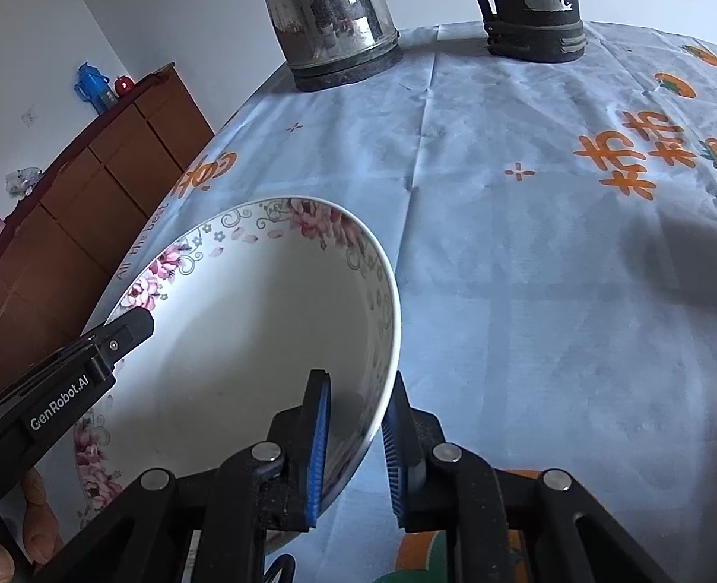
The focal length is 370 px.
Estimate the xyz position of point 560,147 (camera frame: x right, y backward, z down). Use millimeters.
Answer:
(154, -231, -108)

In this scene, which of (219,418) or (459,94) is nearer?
(219,418)

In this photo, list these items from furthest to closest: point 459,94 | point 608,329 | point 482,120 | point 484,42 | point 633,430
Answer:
point 484,42 > point 459,94 > point 482,120 > point 608,329 > point 633,430

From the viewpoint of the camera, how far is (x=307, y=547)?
133 millimetres

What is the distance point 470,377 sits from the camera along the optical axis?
16.0cm

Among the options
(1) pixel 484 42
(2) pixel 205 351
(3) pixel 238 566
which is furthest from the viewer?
(1) pixel 484 42

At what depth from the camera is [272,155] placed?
341 millimetres

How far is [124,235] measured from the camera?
1.669 m

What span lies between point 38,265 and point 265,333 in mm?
1759

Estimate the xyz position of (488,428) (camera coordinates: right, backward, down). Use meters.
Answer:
(0.057, -0.144, 0.060)

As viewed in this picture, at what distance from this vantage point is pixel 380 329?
127 mm

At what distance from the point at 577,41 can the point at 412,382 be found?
428 millimetres

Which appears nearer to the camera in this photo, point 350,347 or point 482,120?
point 350,347

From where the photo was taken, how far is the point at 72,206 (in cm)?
133.2

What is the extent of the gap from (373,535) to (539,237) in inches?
6.99

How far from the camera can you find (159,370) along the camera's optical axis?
0.174 meters

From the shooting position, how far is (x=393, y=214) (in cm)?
23.8

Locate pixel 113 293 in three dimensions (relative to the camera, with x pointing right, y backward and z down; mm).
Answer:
(-235, -294, 3)

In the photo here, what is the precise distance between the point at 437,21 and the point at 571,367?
171.9cm

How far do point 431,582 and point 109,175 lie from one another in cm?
207.0

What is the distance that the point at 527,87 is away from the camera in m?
0.293

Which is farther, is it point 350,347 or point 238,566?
point 350,347
